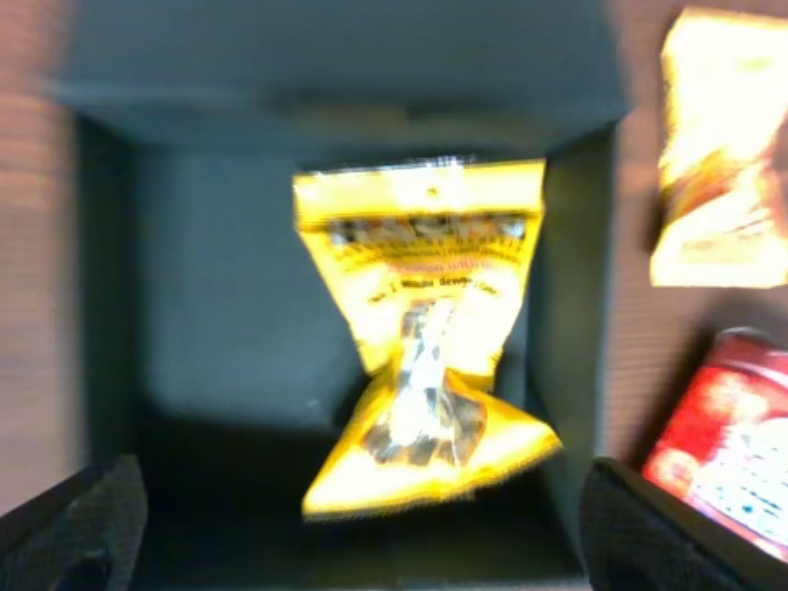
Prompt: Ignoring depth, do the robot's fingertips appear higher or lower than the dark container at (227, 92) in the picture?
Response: lower

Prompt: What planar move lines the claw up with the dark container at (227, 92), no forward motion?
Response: left by 4.3 cm and up by 5.5 cm

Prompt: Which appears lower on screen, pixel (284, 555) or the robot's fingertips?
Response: pixel (284, 555)

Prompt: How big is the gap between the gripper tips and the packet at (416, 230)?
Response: approx. 15.8 cm

